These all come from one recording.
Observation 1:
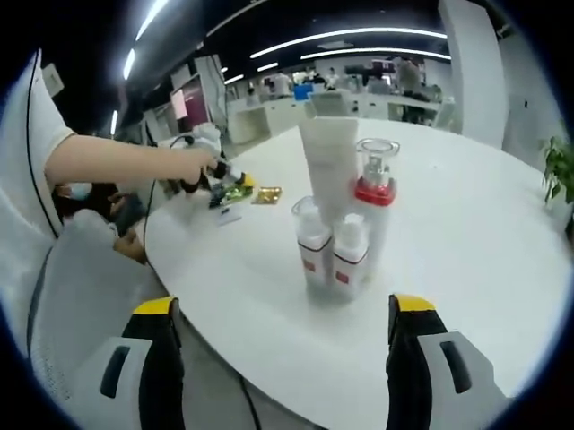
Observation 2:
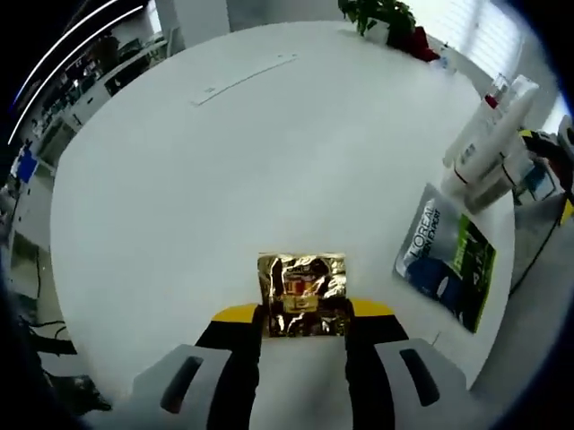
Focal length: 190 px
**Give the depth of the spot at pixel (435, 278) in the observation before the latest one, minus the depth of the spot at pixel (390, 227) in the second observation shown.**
2.6 centimetres

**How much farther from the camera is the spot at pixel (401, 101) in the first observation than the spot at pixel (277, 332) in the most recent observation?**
173.6 centimetres

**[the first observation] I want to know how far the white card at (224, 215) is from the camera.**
41.4 centimetres

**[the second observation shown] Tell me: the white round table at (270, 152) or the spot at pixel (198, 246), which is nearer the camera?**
the spot at pixel (198, 246)

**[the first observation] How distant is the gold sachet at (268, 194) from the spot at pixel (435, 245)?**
36.7 centimetres

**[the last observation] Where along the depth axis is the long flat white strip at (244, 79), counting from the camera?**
27.9 centimetres

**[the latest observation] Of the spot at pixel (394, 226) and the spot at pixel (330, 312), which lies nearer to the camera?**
the spot at pixel (330, 312)

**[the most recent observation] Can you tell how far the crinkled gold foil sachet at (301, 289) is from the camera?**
11.9 centimetres

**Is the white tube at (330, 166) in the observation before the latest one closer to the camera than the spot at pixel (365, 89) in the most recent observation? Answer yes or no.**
yes

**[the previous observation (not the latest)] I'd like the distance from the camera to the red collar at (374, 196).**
15.2 centimetres

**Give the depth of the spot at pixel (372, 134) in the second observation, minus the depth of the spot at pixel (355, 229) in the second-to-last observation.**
6.8 centimetres

